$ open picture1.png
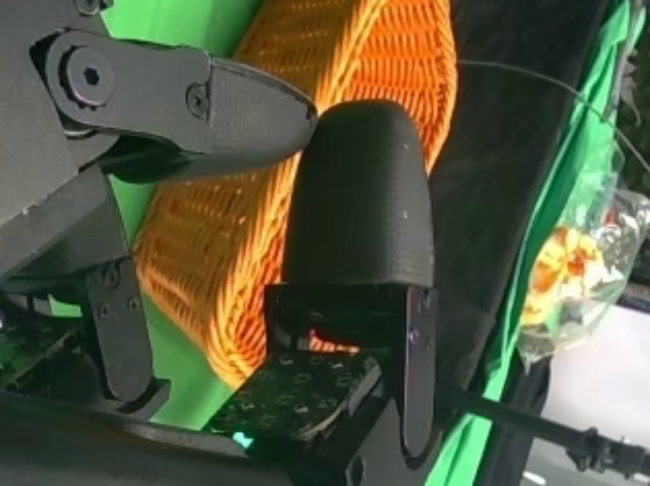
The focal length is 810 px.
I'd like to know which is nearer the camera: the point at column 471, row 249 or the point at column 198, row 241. The point at column 198, row 241
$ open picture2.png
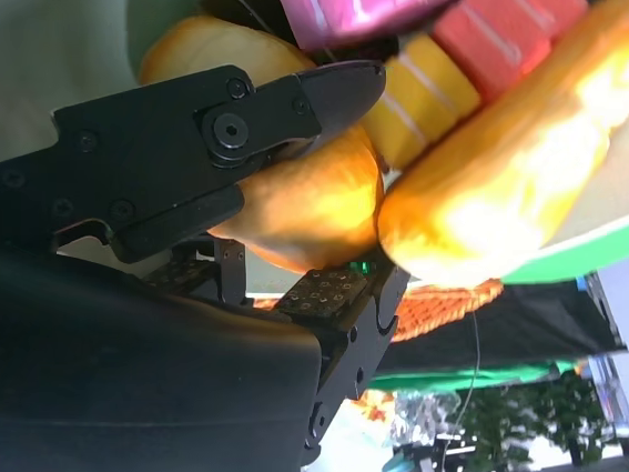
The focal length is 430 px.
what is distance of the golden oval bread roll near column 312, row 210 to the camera 10.3 cm
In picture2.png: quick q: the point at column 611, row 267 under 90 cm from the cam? No
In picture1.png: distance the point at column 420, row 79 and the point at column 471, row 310 48.7 cm
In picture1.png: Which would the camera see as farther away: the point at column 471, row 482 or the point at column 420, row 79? The point at column 471, row 482
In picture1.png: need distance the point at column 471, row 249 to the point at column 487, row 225 3.9 cm
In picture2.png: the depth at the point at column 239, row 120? 7.9 cm
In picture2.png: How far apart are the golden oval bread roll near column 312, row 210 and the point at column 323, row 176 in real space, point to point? 0.9 cm
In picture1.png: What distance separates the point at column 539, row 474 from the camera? 150.0 cm
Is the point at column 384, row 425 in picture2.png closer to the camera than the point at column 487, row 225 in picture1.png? Yes
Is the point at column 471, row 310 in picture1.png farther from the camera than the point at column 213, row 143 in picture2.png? Yes
